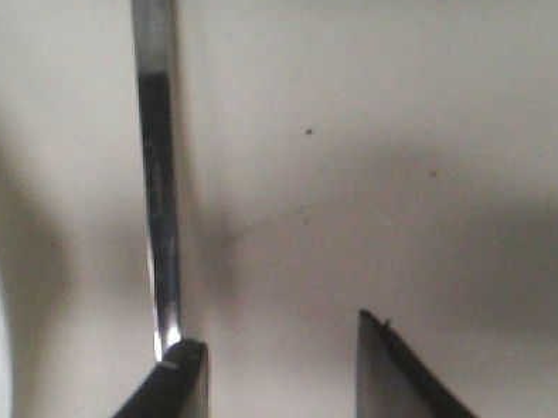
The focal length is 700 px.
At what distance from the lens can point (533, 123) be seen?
163 mm

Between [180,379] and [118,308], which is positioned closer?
[180,379]

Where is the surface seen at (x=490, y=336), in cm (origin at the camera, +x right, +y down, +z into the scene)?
(5.1, 3.1, 17.0)

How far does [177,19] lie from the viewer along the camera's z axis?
0.525 ft

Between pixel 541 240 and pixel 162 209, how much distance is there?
9.0 cm

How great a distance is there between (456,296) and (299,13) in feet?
0.251

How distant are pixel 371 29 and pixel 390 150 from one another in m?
0.028

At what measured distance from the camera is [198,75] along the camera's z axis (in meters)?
0.162

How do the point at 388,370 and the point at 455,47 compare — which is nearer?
the point at 388,370

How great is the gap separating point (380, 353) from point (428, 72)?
80mm

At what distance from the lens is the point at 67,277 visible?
168 millimetres

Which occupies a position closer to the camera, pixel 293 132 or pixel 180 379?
pixel 180 379

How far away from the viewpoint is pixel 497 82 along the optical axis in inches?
6.36

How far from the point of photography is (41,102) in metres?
0.162

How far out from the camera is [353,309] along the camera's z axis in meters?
0.169

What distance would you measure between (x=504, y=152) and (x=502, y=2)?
34mm

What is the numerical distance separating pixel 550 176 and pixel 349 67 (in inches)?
2.11

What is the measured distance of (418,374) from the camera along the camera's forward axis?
9.7cm

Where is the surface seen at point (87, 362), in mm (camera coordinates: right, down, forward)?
(-47, 37, 171)

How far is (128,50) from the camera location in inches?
6.32

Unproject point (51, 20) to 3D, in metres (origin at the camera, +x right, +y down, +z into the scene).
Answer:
(-0.052, -0.043, 0.160)
